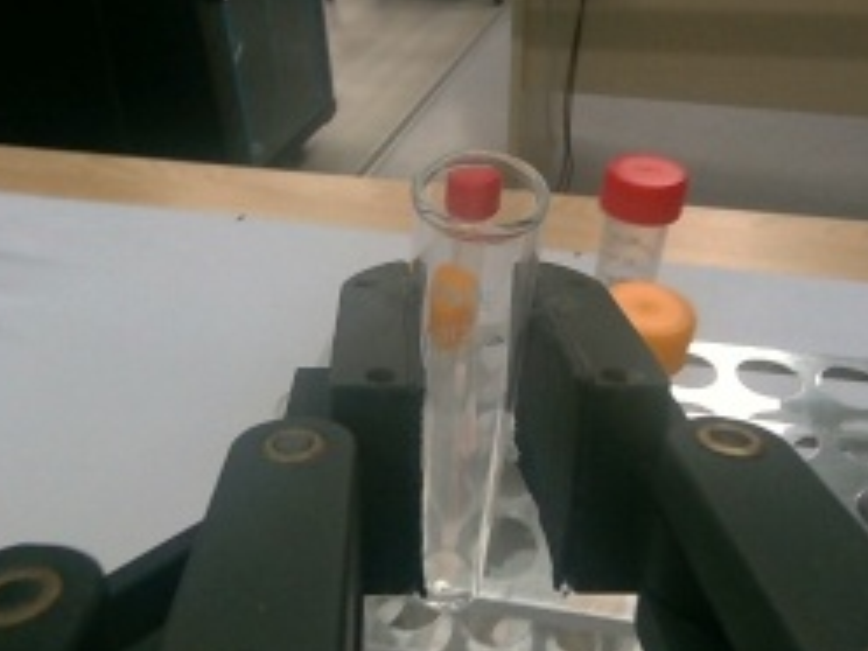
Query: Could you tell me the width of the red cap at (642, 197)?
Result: Best guess: 1.9 centimetres.
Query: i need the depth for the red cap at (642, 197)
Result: About 19.1 centimetres from the camera.
